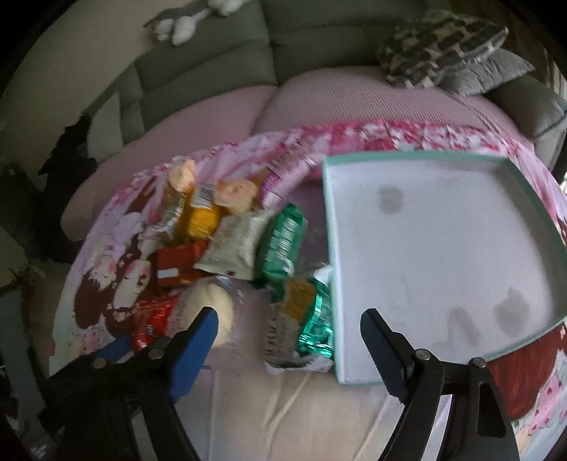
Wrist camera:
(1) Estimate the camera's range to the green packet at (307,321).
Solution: 12.9 centimeters
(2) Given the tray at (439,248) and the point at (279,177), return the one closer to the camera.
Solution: The tray at (439,248)
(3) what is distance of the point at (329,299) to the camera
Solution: 14.2 centimeters
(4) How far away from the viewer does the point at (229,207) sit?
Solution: 23.1 centimeters
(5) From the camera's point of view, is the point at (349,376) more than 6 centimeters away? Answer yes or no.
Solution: Yes
